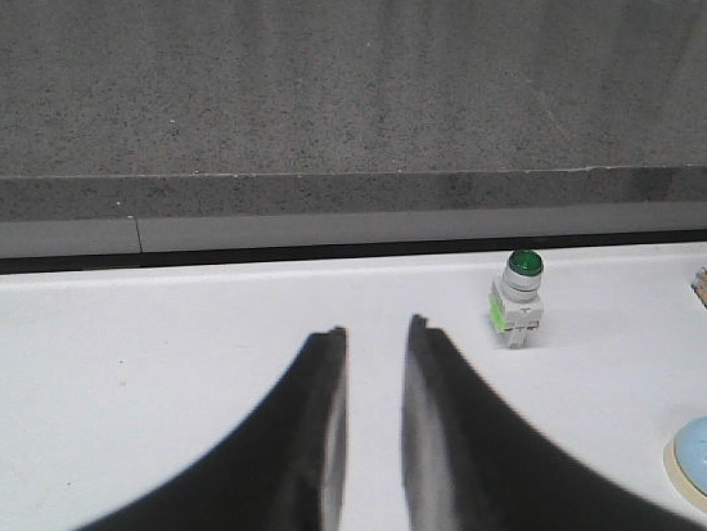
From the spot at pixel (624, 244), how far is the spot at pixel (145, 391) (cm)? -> 44.9 centimetres or so.
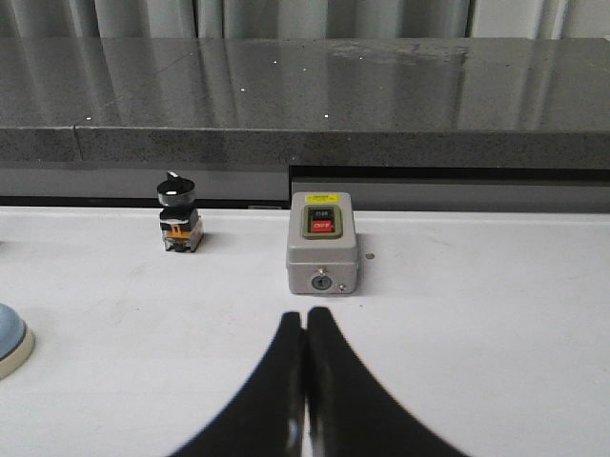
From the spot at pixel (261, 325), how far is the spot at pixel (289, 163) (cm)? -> 19.1 centimetres or so.
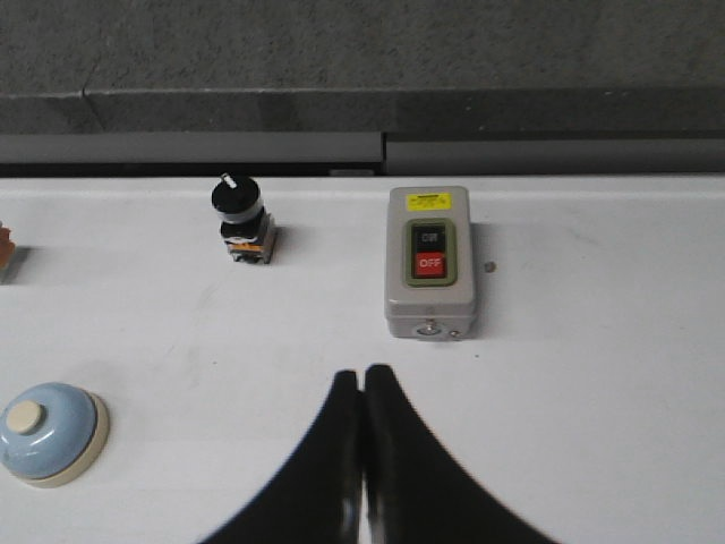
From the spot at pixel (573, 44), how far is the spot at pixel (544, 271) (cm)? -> 16.5 centimetres or so.
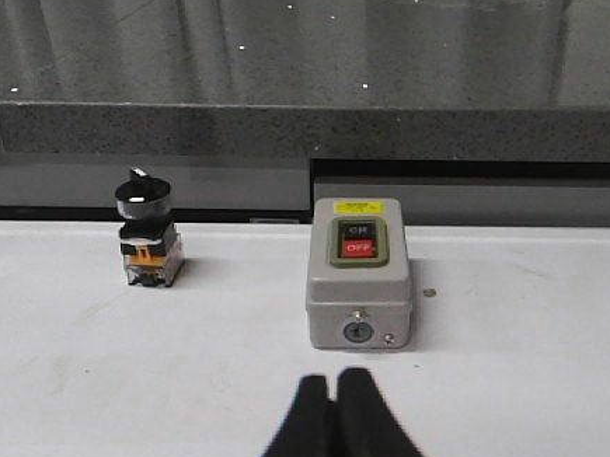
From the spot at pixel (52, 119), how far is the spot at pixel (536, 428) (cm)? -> 37.7 centimetres or so.
